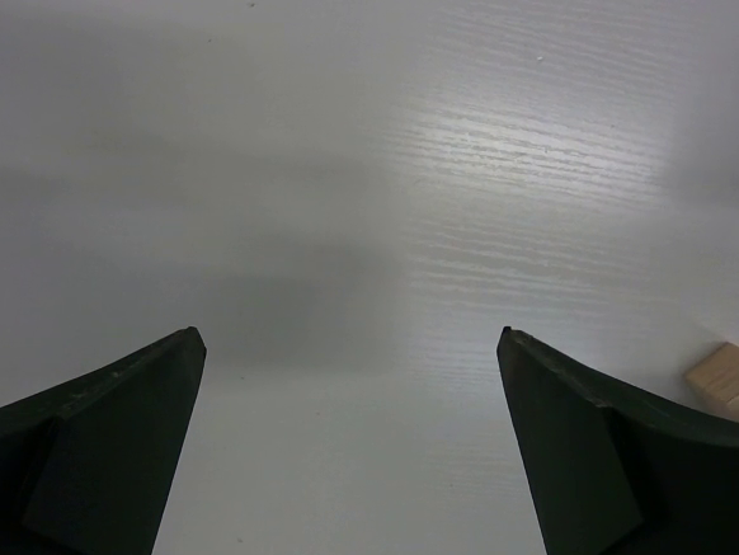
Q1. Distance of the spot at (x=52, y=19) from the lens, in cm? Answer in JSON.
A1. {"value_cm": 18.4}

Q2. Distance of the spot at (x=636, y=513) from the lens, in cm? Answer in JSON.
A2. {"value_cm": 7.2}

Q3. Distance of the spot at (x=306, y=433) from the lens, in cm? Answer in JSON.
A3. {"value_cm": 24.5}

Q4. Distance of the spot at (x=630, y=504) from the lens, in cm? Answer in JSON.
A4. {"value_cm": 7.3}

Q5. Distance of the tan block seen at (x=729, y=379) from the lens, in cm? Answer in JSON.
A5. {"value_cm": 24.0}

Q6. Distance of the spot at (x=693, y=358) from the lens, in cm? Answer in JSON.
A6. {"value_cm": 25.4}

